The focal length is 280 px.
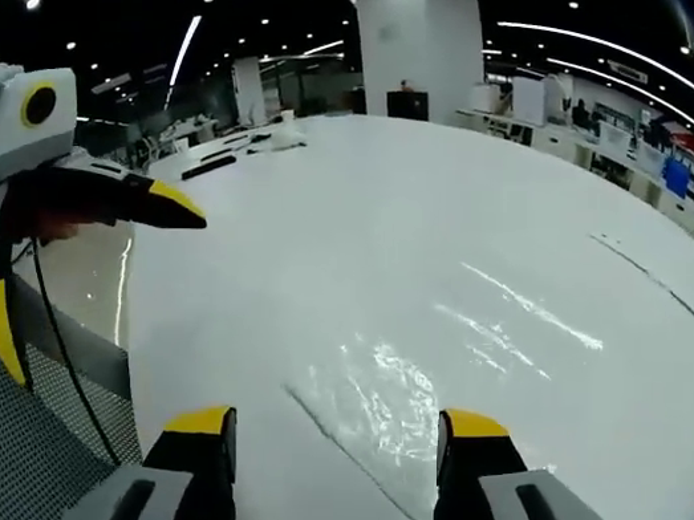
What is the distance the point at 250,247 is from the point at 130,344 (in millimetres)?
180

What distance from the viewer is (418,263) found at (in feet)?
0.915

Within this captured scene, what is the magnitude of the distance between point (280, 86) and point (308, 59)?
0.775 m

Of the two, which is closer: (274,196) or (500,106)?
(274,196)

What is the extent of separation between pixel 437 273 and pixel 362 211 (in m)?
0.159

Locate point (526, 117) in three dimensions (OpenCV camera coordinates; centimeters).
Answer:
(143.2, -115.3, 168.6)

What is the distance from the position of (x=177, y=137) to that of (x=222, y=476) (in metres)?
4.694

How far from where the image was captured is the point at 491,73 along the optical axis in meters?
3.628

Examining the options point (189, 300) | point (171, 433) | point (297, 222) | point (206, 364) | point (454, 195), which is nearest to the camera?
point (171, 433)

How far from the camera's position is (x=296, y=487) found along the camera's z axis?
115mm

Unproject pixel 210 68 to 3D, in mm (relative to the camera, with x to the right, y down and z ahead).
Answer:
(-2410, -3547, 3766)

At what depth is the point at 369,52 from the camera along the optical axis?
7.723 ft

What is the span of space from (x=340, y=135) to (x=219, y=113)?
467.6cm

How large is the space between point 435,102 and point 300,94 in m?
3.410

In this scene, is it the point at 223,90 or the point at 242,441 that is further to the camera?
the point at 223,90

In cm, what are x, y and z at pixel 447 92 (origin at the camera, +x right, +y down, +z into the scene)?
(94.9, -157.1, 215.2)

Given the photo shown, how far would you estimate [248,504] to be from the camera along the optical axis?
0.338 feet

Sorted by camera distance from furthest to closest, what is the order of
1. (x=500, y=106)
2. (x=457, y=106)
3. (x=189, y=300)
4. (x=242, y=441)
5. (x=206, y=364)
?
(x=457, y=106)
(x=500, y=106)
(x=189, y=300)
(x=206, y=364)
(x=242, y=441)

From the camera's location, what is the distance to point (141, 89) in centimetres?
328.8

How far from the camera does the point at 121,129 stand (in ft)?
11.146

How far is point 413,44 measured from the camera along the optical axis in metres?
1.949

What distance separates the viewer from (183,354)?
7.63 inches

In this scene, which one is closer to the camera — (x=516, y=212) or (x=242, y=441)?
(x=242, y=441)
